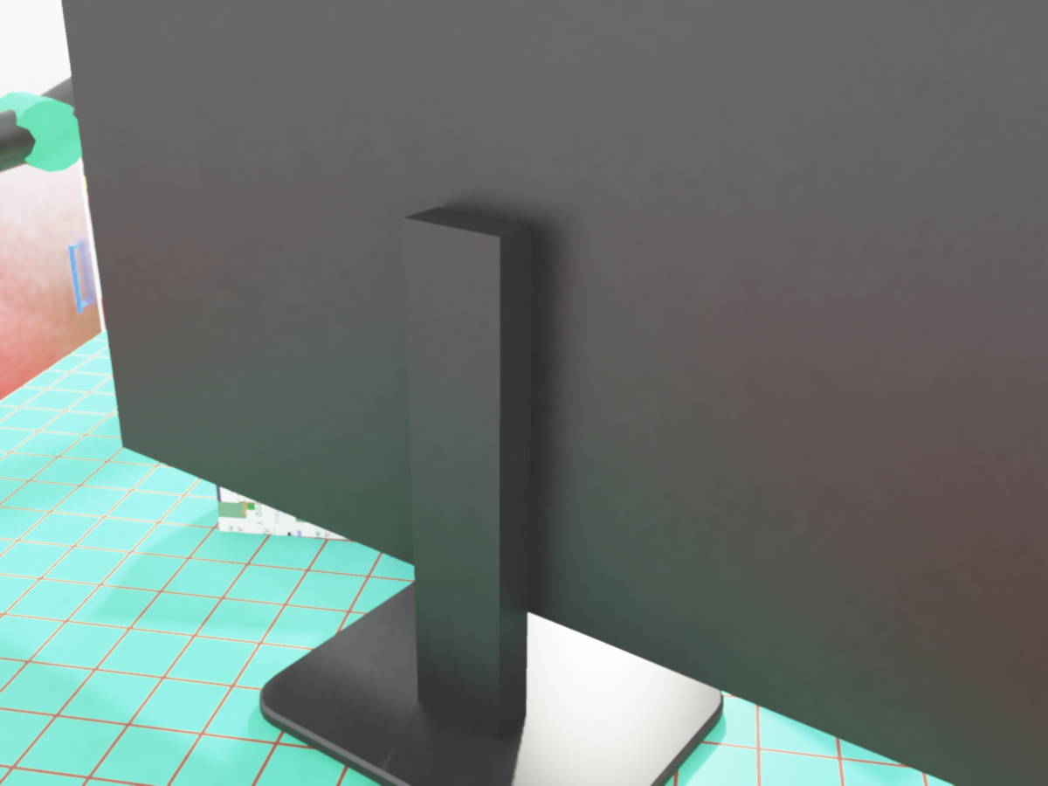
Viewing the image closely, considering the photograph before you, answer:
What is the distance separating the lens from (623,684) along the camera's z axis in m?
0.652

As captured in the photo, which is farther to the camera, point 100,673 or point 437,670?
point 100,673

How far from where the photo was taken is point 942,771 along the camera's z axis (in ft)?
1.602

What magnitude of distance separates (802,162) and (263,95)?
0.959 ft

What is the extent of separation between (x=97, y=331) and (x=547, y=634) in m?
2.071

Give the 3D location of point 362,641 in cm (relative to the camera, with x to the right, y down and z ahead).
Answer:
(-9.5, 14.7, 68.7)

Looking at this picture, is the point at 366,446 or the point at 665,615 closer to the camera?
the point at 665,615

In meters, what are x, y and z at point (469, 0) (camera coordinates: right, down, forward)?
(-0.024, -0.170, 0.504)

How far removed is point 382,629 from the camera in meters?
0.698

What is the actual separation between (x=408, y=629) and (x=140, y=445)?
0.222 m

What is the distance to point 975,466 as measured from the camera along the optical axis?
438 millimetres

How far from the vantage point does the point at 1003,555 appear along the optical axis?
443mm

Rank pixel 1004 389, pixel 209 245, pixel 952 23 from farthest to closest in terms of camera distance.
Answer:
pixel 209 245 > pixel 1004 389 > pixel 952 23

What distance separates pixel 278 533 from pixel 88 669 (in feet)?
0.574

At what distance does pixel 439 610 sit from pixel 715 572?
6.08 inches

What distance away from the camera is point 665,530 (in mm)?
533

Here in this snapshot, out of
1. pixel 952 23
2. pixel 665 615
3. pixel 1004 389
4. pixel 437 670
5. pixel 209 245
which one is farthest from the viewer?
pixel 209 245

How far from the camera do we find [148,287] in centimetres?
70.5

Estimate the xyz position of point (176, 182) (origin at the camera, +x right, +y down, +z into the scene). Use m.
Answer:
(-0.196, -0.119, 0.658)

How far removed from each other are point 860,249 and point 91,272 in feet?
7.523

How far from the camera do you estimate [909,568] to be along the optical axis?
46.7 cm

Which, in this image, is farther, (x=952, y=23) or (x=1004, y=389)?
(x=1004, y=389)

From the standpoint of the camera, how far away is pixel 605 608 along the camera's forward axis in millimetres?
570
